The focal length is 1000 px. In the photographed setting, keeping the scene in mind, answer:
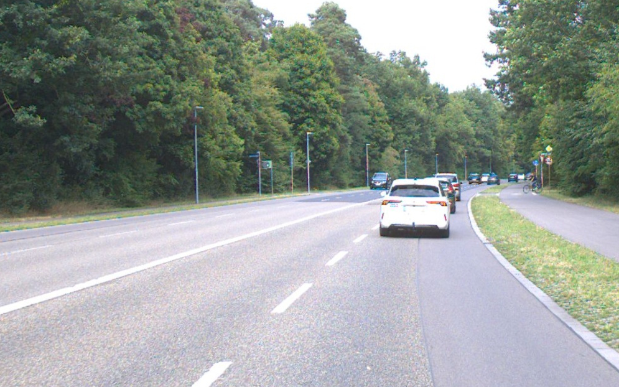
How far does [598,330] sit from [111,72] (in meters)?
30.4

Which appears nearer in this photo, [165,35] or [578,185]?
[165,35]

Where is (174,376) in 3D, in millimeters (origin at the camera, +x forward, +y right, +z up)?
(7651, -996, -1300)

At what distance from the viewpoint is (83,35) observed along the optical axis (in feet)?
117

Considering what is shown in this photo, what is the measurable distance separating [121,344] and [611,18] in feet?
153

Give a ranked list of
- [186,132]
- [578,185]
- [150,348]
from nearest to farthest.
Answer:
[150,348]
[186,132]
[578,185]

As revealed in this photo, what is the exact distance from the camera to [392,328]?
9989 millimetres

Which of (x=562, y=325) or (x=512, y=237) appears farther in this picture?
(x=512, y=237)

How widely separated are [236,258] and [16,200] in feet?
77.8

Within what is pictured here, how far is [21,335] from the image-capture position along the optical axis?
31.7 feet

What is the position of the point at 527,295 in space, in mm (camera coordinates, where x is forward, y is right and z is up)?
(13011, 2854, -1273)

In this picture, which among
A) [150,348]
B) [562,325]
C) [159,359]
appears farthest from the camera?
[562,325]

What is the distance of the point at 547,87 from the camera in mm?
53425

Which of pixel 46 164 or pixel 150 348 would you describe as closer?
pixel 150 348

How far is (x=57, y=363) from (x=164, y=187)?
54.5 m

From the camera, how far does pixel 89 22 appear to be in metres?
37.8

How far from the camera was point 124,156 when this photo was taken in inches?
2248

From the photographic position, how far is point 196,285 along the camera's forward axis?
45.9 ft

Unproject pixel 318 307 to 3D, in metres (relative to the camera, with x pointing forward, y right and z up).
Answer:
(11.65, 0.11, -1.24)

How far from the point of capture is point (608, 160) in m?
45.1

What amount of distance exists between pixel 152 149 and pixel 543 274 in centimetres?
4946

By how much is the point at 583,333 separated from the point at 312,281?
5353mm

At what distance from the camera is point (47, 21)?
3419cm
